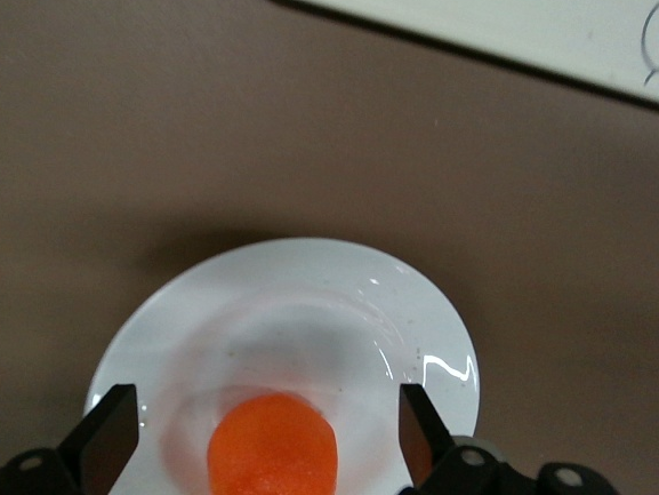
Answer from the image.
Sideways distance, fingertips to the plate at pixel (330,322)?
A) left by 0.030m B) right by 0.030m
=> B) right by 0.030m
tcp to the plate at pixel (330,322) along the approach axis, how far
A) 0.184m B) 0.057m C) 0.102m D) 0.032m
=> C) 0.102m
